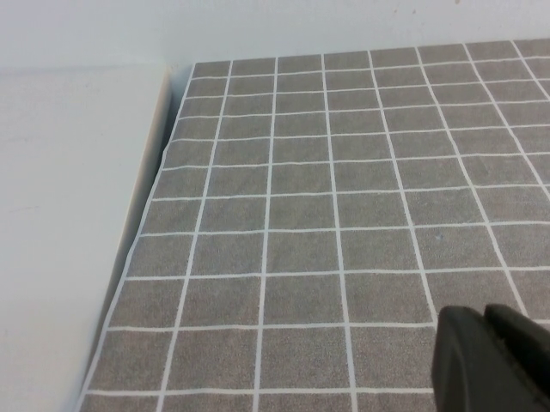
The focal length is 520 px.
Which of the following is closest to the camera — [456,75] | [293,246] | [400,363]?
[400,363]

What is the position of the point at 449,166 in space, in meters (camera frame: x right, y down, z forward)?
(0.137, -0.036, 0.401)

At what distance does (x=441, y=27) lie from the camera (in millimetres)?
568

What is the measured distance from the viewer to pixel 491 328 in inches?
3.83

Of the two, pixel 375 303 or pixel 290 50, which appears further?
pixel 290 50

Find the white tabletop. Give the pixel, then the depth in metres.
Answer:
(60, 215), 0.390 metres

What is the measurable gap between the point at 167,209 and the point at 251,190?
0.065 metres

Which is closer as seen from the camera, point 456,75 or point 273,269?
point 273,269

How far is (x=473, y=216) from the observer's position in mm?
355

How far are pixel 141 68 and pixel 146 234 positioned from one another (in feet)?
0.943

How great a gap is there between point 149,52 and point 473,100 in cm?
34.5

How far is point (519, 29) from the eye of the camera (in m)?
0.572

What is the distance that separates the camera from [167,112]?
53.8 centimetres

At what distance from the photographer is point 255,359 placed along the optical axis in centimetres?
28.1

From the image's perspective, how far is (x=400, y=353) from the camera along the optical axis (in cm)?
27.7

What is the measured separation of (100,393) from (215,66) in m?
0.402

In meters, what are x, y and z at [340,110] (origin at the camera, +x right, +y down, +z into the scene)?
(0.064, -0.096, 0.483)

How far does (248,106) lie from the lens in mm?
503
